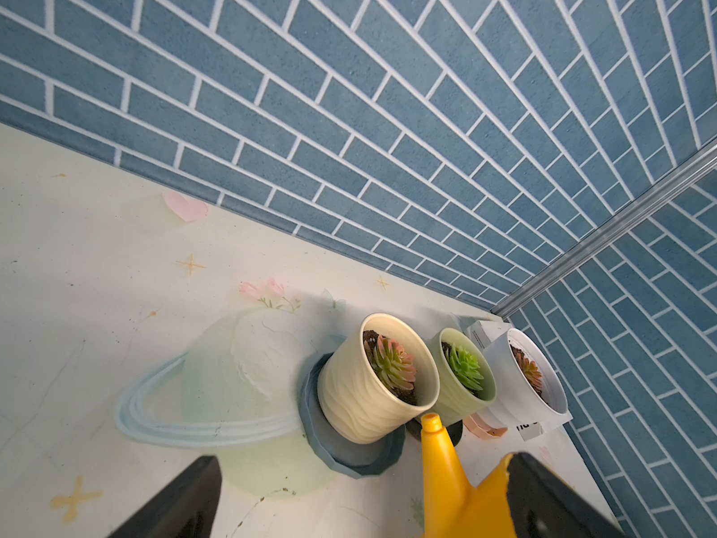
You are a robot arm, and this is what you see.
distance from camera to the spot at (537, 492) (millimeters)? It's roughly 72 millimeters from the lens.
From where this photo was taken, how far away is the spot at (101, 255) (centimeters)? The spot at (101, 255) sits about 30 centimeters away.
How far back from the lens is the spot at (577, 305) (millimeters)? About 735 millimeters from the camera.
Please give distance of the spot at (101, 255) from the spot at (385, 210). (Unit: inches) Best guess: 16 inches.
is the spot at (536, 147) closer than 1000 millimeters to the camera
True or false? True
